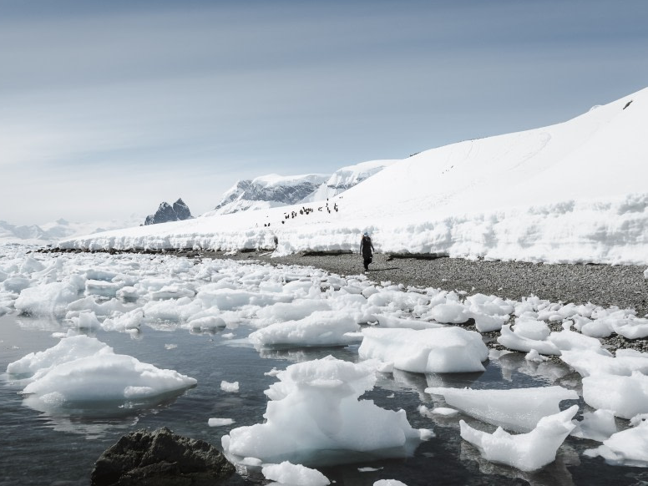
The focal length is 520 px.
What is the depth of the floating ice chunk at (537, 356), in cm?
612.5
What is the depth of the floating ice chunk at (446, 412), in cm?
446.5
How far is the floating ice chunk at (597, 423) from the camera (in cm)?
395.1
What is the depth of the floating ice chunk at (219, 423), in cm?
427.7
